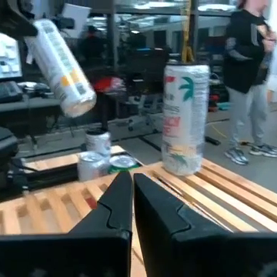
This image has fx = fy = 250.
The physical width of the pale can near column 61, row 69 comes out to 2.3 inches.
Tip to tip, the pale can near column 61, row 69 measures about 6.8 inches.
